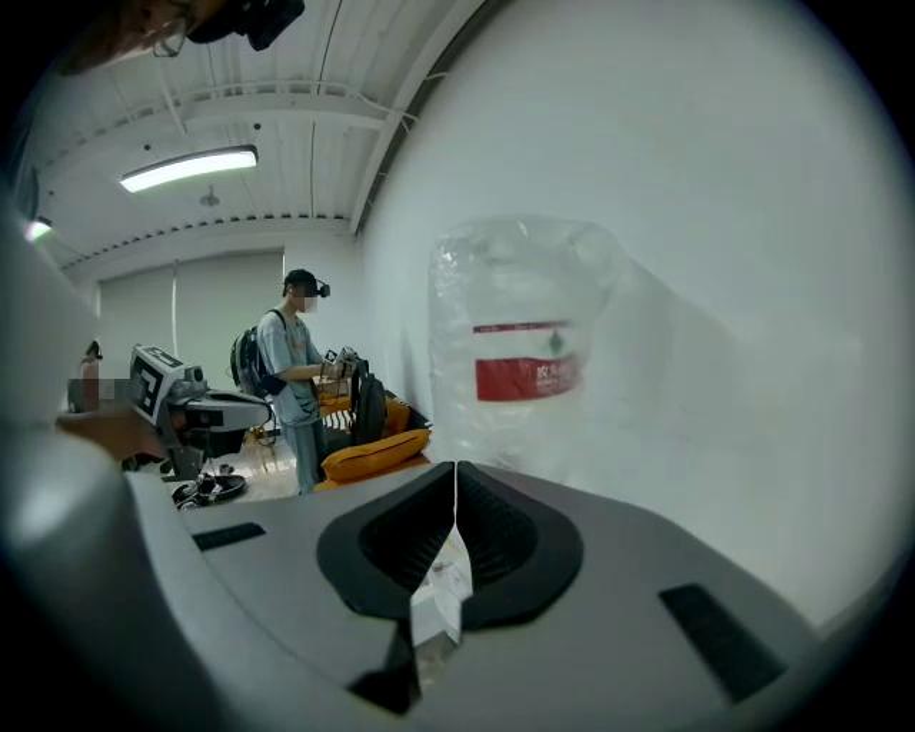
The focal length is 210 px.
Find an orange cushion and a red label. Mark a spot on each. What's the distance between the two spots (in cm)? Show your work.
Orange cushion: at (373, 455), depth ~ 86.4 cm
Red label: at (526, 376), depth ~ 25.6 cm
Difference in the image plane ~ 60.2 cm
Depth difference = 86.4 - 25.6 = 60.8 cm
Total distance = sqrt(difference in the image plane**2 + depth difference**2) = sqrt(60.2**2 + 60.8**2) = 85.6 cm
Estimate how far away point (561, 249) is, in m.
0.242
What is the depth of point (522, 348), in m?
0.252
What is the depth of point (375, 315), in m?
2.090
